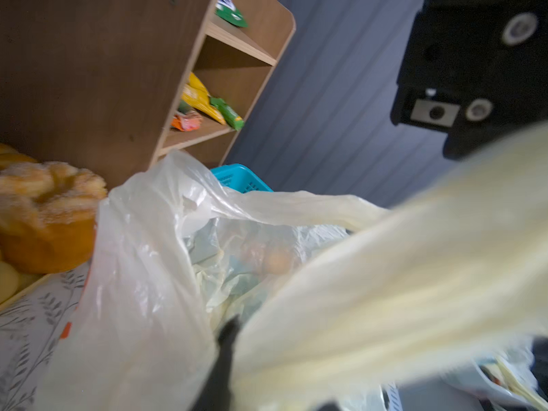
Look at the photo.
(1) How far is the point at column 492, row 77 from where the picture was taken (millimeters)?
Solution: 84 millimeters
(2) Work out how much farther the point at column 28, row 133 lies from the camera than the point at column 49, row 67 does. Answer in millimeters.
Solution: 45 millimeters
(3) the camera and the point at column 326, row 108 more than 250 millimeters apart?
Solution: yes
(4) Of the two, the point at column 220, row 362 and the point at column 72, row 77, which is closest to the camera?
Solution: the point at column 220, row 362
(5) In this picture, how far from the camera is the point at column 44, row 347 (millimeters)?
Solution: 231 millimeters
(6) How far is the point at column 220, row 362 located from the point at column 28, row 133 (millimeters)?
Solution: 450 millimeters
